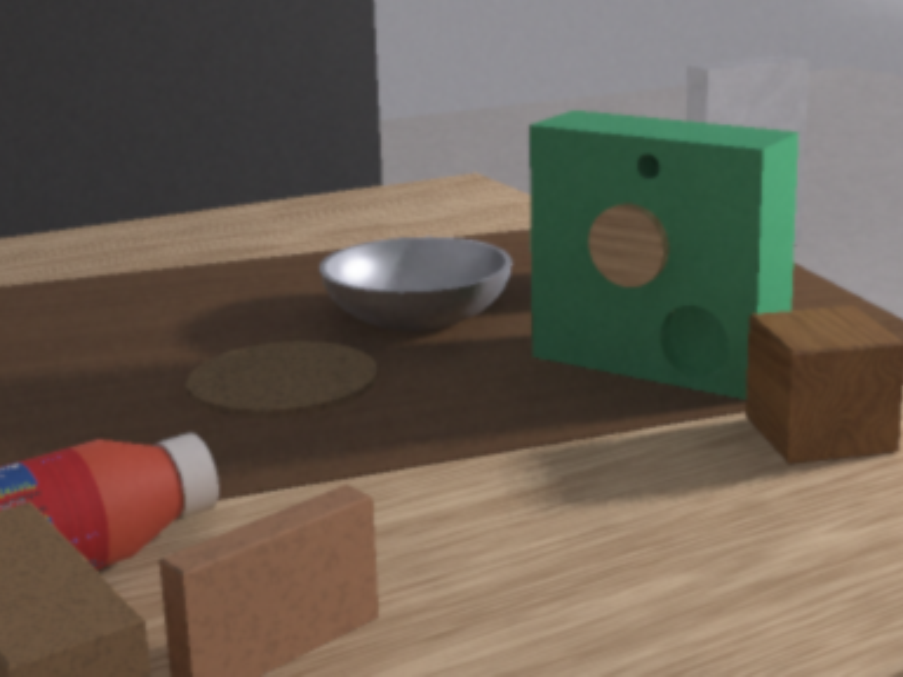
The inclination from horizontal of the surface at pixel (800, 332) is 0°.
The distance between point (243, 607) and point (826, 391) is 10 inches.
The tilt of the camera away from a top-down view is 70°.
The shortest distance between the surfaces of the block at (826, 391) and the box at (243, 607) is 8 inches.
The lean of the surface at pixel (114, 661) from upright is 0°.
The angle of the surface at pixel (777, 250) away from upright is 0°.
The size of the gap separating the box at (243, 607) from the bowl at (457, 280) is 10 inches.
